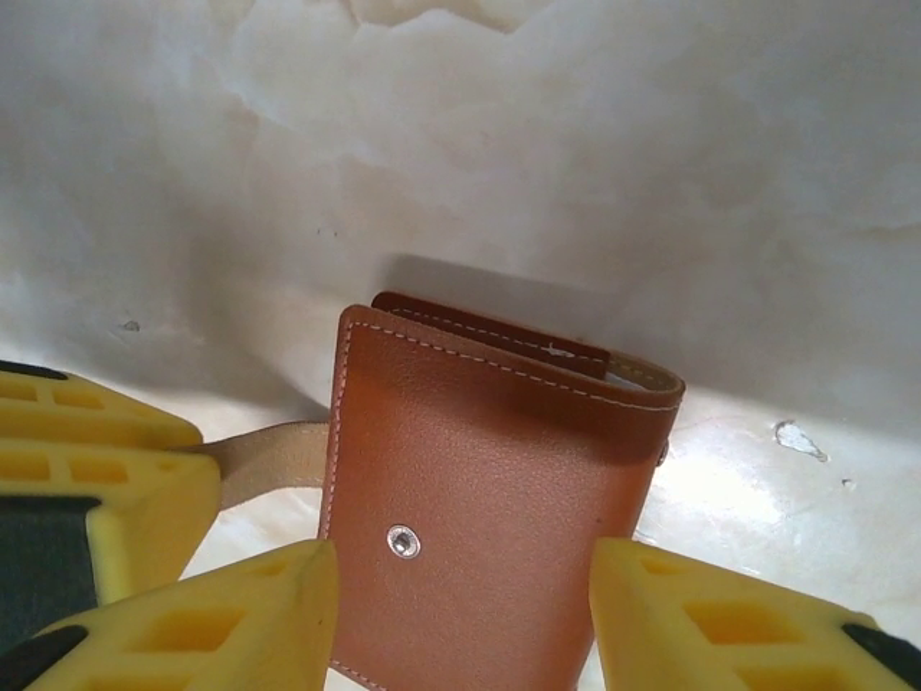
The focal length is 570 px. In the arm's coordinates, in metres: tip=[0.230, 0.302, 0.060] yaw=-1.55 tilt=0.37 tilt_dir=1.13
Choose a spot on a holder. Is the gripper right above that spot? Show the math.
Holder: pixel (490, 491)
Going straight down, the gripper lands at: (508, 481)
Error right in the image ≈ -0.004 m
Error up in the image ≈ -0.003 m
Image right, in the arm's axes = (cos(yaw), sin(yaw)) = (cos(-1.55), sin(-1.55)) = (0.021, -1.000)
Image up, in the arm's axes = (-sin(yaw), cos(yaw)) = (1.000, 0.021)
Move = error right * image right + error up * image up = -0.004 * (0.021, -1.000) + (-0.003) * (1.000, 0.021) = (-0.003, 0.004) m
New position = tip + move = (0.230, 0.302) + (-0.003, 0.004) = (0.227, 0.306) m
Distance to move = sqrt((-0.003)^2 + 0.004^2) = 0.005 m
Lined up (within 0.02 m)? 0.005 < 0.02, so yes
